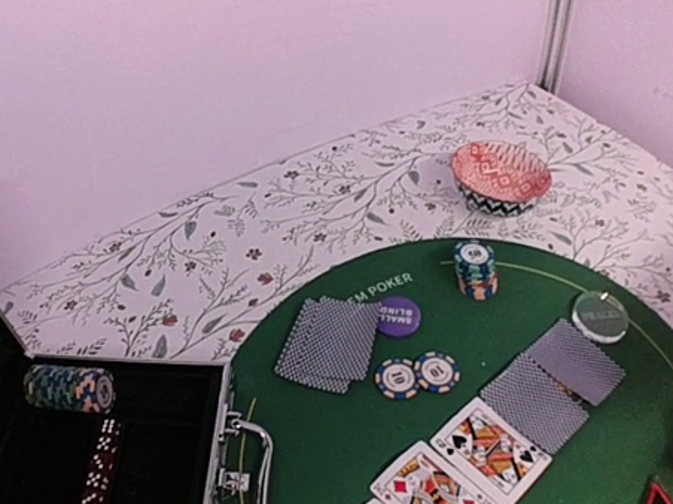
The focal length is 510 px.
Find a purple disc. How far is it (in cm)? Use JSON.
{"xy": [398, 309], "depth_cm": 47.7}
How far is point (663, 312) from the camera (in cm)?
47.1
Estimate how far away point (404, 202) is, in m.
0.590
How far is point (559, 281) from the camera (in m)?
0.501
